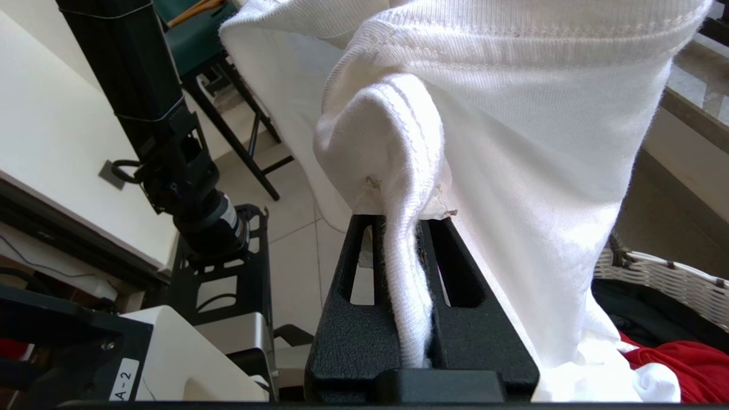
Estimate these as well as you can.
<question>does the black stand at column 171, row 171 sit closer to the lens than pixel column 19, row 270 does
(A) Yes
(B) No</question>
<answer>A</answer>
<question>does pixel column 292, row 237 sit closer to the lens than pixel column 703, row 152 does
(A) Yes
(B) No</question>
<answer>B</answer>
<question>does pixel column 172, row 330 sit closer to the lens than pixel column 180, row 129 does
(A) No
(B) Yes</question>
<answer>B</answer>
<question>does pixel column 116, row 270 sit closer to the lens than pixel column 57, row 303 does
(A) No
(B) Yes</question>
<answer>A</answer>
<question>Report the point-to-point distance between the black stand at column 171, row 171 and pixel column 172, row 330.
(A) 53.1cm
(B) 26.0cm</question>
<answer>B</answer>
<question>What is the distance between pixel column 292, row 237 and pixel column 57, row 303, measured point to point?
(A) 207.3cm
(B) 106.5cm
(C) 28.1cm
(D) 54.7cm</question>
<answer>B</answer>
